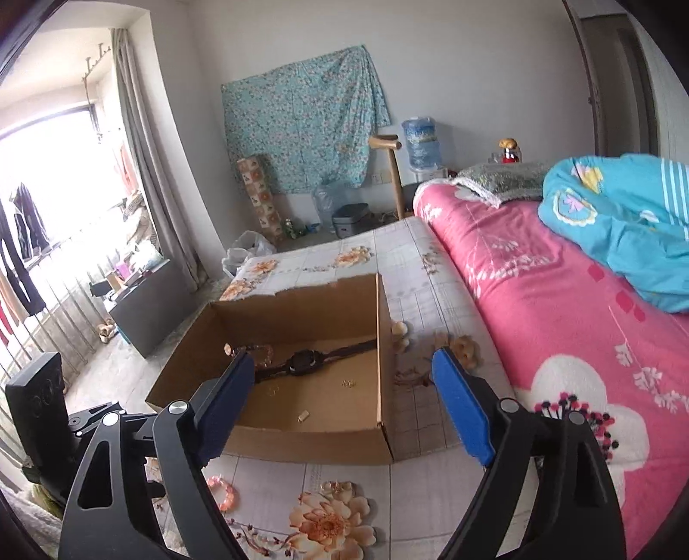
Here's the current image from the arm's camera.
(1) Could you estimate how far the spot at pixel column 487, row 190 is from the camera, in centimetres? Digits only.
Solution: 64
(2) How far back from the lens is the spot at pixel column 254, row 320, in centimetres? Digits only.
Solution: 43
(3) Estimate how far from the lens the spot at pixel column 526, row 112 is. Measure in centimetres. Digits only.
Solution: 143
